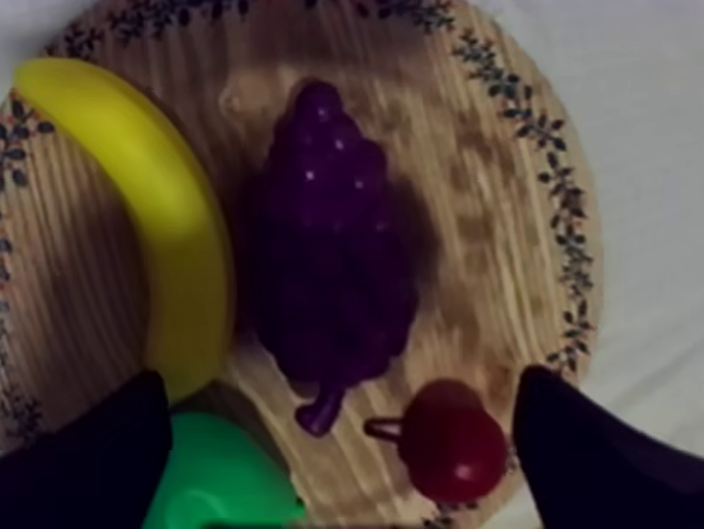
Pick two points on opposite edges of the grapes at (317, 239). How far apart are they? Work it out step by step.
Physical span ≈ 10.1 cm
Edge pixels: (282, 118), (359, 381)
Span in the image = √((359 - 282)² + (381 - 118)²) = 274 px
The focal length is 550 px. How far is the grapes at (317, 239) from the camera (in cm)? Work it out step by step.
Depth = focal length × physical span / span in the image = 550 × 10.1 / 274 = 20.3 cm
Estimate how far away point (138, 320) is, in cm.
20.7
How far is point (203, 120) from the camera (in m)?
0.205
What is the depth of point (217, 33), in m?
0.200
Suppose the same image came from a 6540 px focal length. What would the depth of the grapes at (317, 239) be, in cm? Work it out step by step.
Depth = focal length × physical span / span in the image = 6540 × 10.1 / 274 = 241.1 cm
